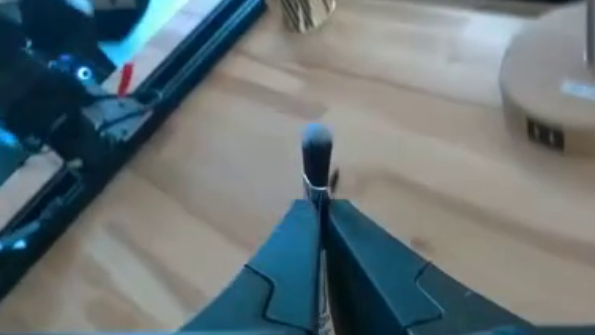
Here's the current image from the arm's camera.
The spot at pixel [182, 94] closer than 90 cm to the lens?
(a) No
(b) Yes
b
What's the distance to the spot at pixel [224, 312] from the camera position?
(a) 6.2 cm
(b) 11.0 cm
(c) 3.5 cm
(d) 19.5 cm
a
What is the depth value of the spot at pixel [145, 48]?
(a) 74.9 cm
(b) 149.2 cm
a
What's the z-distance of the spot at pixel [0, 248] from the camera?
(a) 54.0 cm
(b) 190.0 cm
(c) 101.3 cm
a
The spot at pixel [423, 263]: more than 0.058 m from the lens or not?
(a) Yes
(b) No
a
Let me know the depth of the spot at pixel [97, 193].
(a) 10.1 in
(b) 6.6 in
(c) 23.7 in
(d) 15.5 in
c
